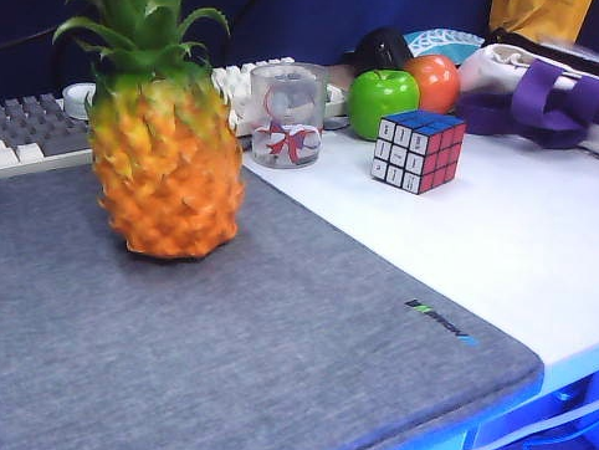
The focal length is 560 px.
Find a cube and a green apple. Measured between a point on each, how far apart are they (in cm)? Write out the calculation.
Cube: pixel (418, 144), depth ≈ 51.6 cm
Green apple: pixel (382, 93), depth ≈ 62.8 cm
Offset across the image ≈ 8.6 cm
Depth offset = 62.8 - 51.6 = 11.2 cm
Total distance = √(offset across the image² + depth offset²) = √(8.6² + 11.2²) = 14.1 cm
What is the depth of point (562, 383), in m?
0.342
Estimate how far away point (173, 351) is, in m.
0.307
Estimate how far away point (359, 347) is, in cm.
30.4
